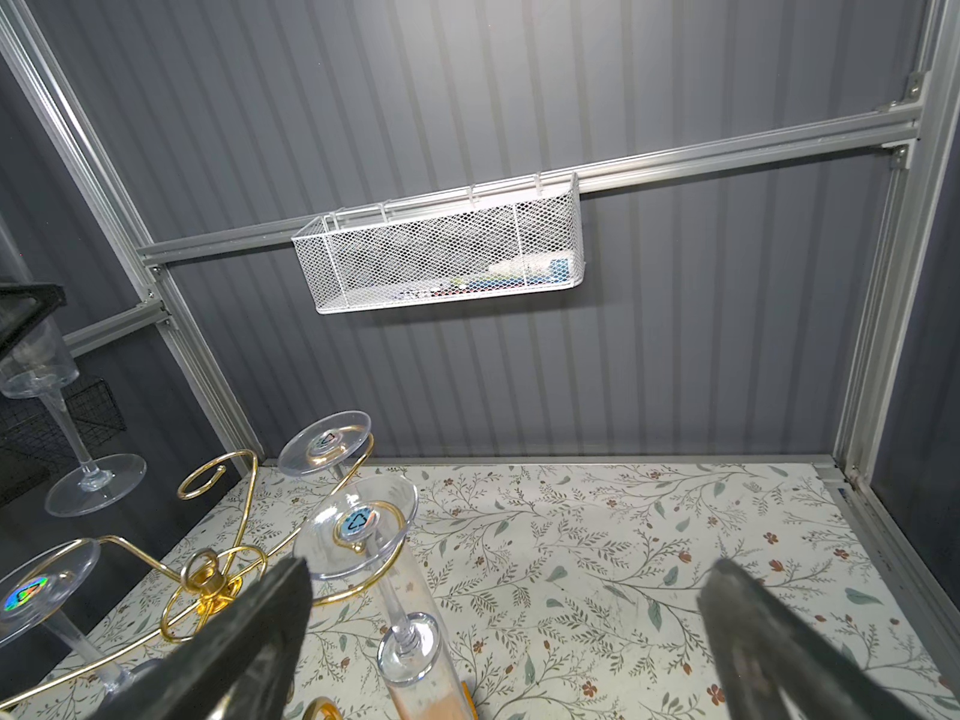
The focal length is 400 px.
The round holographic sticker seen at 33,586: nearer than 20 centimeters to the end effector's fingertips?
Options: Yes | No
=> No
